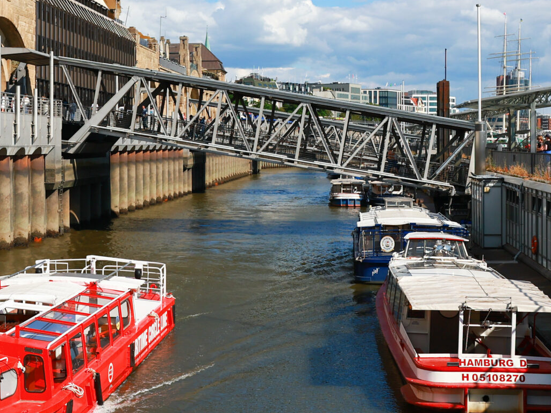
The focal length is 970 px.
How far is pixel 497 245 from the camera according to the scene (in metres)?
49.6

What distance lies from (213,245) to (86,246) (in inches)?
287

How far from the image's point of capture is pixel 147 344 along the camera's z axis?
27897mm

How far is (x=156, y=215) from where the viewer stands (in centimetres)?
7817

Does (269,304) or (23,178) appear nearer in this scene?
(269,304)

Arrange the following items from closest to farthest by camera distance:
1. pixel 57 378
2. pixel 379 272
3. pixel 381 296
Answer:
1. pixel 57 378
2. pixel 381 296
3. pixel 379 272

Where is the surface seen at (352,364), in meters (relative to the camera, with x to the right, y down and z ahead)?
(2.12, 4.41, 27.62)

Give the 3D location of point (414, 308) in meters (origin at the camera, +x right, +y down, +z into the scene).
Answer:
(3.17, 2.33, 22.77)

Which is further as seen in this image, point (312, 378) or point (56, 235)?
point (56, 235)

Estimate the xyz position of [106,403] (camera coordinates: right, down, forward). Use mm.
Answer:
(-4067, 4710, 23299)

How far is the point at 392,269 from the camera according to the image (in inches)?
1153

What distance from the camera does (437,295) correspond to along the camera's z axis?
76.6ft

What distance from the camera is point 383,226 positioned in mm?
42927

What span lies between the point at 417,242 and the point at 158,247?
21.6 meters

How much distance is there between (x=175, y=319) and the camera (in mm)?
33248

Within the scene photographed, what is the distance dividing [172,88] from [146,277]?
116ft

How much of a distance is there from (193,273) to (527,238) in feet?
48.3

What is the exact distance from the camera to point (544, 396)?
21.8 metres

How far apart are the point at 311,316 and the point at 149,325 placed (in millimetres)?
7957

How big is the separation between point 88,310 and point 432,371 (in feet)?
28.2

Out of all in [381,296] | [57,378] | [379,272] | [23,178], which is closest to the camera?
[57,378]

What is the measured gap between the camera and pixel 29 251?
2047 inches

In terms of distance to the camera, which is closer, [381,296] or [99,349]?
[99,349]
